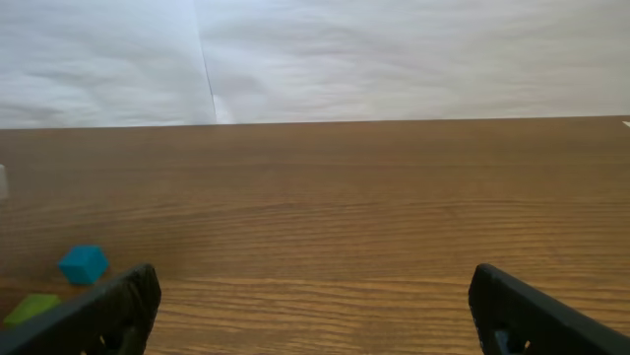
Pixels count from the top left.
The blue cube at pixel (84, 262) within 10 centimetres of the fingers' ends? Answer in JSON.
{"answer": false}
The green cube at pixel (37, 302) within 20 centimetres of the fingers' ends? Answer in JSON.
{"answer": false}
